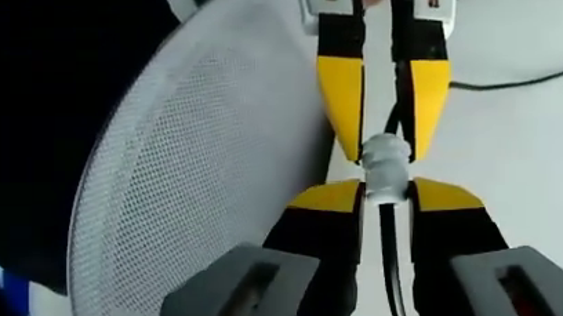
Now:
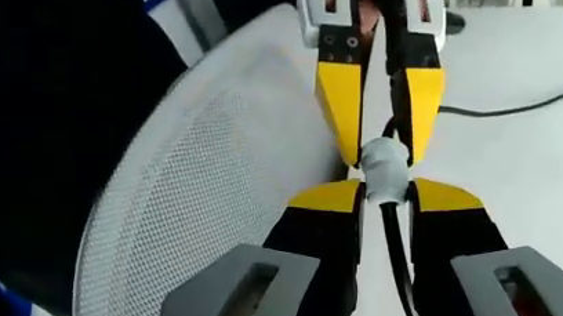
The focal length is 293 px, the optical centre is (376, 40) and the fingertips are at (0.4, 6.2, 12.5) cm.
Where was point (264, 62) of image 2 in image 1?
[256, 22]
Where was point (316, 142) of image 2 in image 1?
[306, 107]
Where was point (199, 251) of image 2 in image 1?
[187, 226]
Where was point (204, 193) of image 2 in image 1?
[193, 162]
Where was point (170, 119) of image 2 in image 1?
[160, 81]
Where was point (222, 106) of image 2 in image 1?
[213, 69]
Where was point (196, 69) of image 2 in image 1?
[188, 27]
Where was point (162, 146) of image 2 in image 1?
[151, 111]
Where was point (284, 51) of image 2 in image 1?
[278, 12]
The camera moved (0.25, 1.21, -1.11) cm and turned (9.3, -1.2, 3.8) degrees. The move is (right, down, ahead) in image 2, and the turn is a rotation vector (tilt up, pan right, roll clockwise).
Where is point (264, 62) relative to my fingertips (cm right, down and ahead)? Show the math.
In image 1: (256, 22)
Lens distortion: too large to triangulate
Estimated depth ≈ 29.9 cm
Right of the camera ≈ -12.1 cm
Down from the camera ≈ 2.5 cm
Offset = (right, down, depth) - fingertips = (-12.1, 2.5, 29.9) - (0.4, 6.2, 12.5) = (-12.5, -3.7, 17.4) cm
Between the fingers? no
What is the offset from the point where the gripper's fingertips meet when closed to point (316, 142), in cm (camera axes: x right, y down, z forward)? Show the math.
In image 1: (306, 107)
Lens distortion: too large to triangulate
Estimated depth ≈ 32.1 cm
Right of the camera ≈ -6.9 cm
Down from the camera ≈ 12.0 cm
Offset = (right, down, depth) - fingertips = (-6.9, 12.0, 32.1) - (0.4, 6.2, 12.5) = (-7.3, 5.8, 19.6) cm
Between the fingers? no
